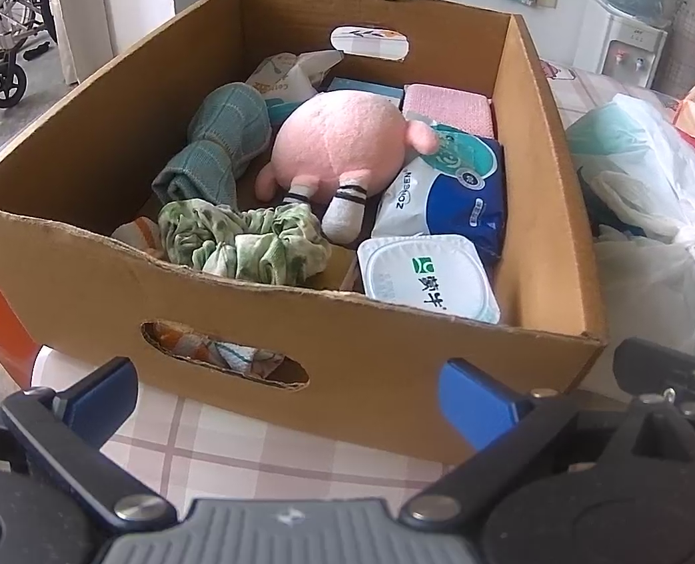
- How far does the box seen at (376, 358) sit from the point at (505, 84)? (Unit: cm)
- 32.7 cm
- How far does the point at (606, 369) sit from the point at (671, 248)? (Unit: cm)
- 8.2 cm
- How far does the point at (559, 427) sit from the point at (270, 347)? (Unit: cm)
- 13.6 cm
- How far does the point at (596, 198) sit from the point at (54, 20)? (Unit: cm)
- 198.3 cm
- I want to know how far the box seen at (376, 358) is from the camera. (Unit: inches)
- 7.4 in
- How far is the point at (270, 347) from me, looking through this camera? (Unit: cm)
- 19.9 cm
